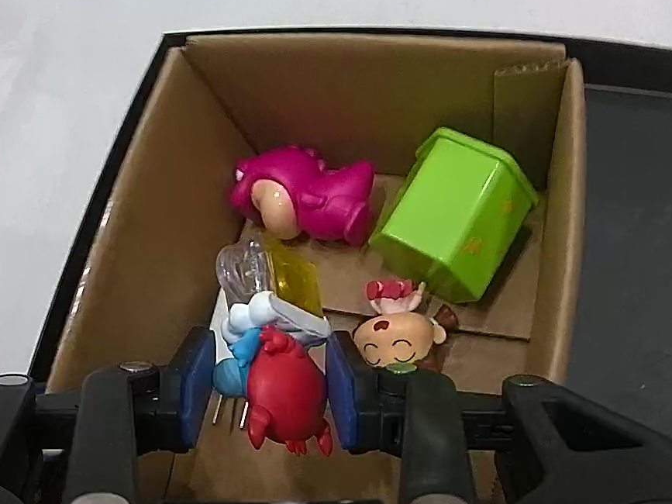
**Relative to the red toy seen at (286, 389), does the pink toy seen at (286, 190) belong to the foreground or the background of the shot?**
The background.

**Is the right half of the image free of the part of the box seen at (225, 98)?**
Yes.

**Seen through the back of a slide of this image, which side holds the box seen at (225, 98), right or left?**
Right.

